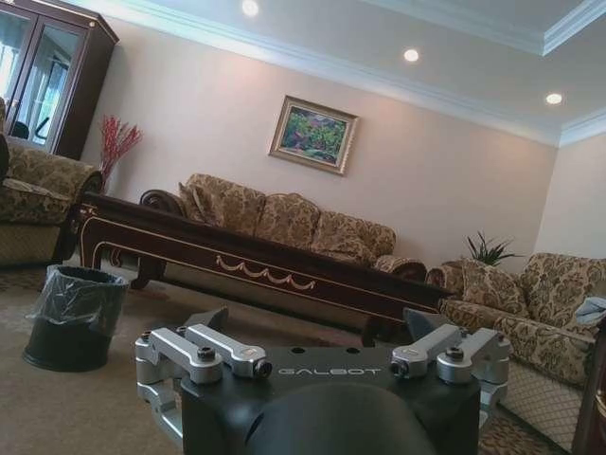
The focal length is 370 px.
Of point (259, 301) and point (508, 142), nearest the camera position is point (259, 301).
Point (225, 238) is at a depth of 1.64 m.
Seen from the camera, point (199, 115) lies at a depth of 3.75 m.
The camera is separated from point (482, 242) by 3.82 m.
The camera sees point (243, 123) at a depth of 3.77 m.
Between point (259, 301) and point (225, 238), the distance is 1.25 m.
